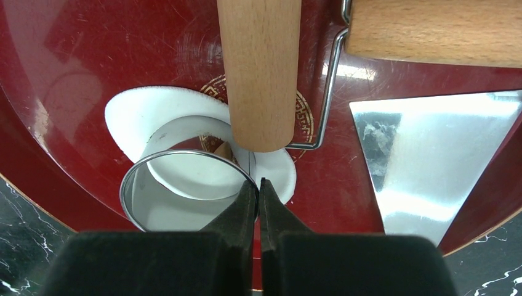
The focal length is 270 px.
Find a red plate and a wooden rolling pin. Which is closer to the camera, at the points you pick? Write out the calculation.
Red plate: at (85, 49), depth ≈ 13.0 cm
Wooden rolling pin: at (258, 21), depth ≈ 8.8 cm
Comparison: 8.8 < 13.0
Closer to the camera: wooden rolling pin
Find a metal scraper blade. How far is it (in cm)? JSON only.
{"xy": [430, 138], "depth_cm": 14.3}
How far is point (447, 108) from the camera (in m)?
0.132
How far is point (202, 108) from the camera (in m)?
0.142
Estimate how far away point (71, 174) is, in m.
0.188
